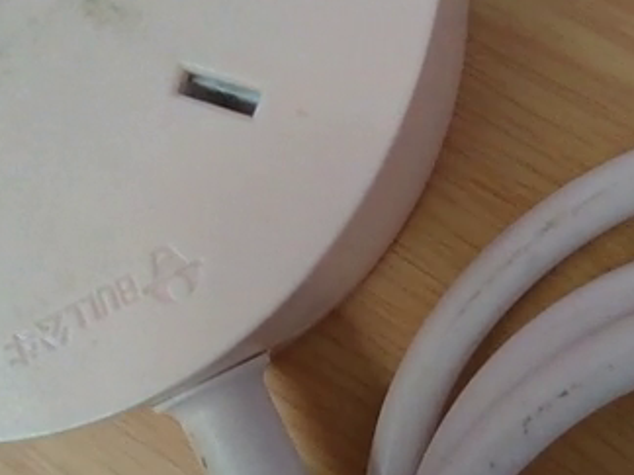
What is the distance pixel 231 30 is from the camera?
0.231 ft

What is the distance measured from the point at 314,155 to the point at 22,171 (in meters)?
0.028

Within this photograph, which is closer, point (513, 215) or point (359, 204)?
point (359, 204)

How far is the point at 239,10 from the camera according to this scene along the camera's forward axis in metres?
0.070

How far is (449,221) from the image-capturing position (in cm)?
9.6

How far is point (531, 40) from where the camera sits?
0.312 ft

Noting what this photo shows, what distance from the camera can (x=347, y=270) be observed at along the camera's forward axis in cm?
8.2

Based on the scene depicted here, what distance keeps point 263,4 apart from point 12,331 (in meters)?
0.038

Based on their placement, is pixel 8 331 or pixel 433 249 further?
pixel 433 249

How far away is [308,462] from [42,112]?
0.176ft

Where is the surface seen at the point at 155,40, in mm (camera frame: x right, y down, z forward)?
(-14, -17, 72)

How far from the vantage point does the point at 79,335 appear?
0.073m

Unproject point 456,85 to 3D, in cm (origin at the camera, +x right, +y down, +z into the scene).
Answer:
(1.7, -1.8, 9.4)

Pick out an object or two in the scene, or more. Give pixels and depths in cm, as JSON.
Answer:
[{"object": "socket", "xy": [44, 124], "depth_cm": 7.4}, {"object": "strain relief", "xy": [239, 446], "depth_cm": 8.0}]

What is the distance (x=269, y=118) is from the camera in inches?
2.74

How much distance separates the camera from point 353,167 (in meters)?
0.068

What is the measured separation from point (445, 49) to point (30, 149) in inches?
1.59
